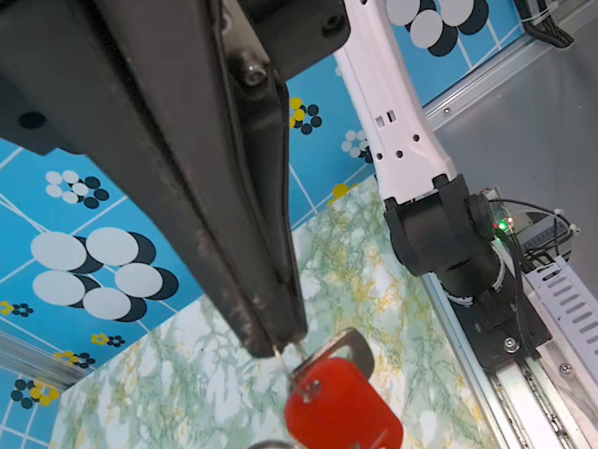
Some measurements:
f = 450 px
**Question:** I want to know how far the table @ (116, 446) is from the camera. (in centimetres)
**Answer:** That's 69.1 centimetres.

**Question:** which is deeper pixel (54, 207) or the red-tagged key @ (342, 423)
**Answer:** Pixel (54, 207).

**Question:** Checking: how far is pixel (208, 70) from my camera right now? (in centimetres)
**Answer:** 9.0 centimetres or so.

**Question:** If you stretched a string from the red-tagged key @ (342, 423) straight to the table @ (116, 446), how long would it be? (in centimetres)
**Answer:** 70.8 centimetres

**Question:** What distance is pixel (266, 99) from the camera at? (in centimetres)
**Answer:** Close to 13.0 centimetres.

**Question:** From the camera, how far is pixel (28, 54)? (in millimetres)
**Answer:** Roughly 94 millimetres from the viewpoint.

